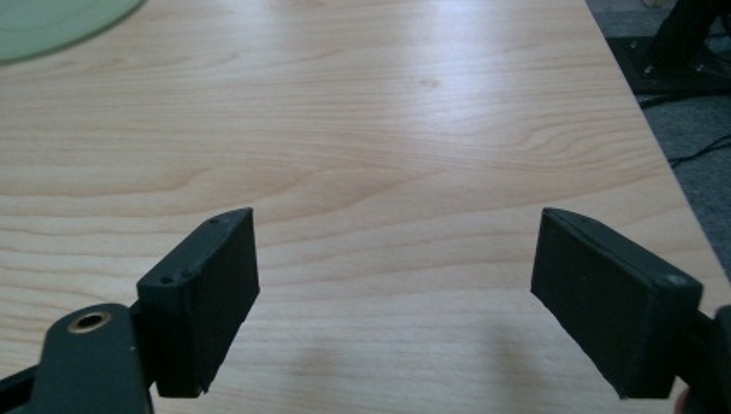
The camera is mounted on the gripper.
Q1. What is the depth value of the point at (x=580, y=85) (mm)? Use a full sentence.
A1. Relative to the camera, the point at (x=580, y=85) sits at a depth of 185 mm.

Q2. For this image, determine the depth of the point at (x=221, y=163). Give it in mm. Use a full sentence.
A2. The camera sees the point at (x=221, y=163) at a depth of 178 mm.

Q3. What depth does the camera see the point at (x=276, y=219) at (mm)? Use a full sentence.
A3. Relative to the camera, the point at (x=276, y=219) sits at a depth of 155 mm.

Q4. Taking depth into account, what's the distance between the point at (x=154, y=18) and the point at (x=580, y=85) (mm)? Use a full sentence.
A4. The distance separating the point at (x=154, y=18) and the point at (x=580, y=85) is roughly 291 mm.

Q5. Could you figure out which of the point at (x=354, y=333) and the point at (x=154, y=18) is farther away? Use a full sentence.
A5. Depth comparison of the point at (x=354, y=333) and the point at (x=154, y=18): the farther is the point at (x=154, y=18).

